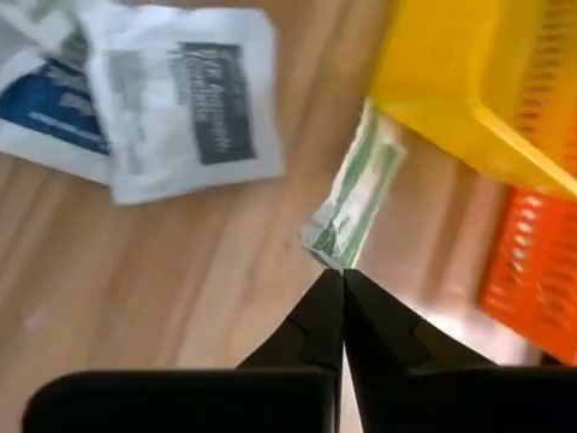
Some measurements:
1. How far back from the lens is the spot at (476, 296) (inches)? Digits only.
8.1
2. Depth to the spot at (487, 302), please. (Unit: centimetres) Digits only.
20.1
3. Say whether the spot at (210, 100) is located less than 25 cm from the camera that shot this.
Yep.
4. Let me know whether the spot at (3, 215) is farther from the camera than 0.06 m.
Yep.
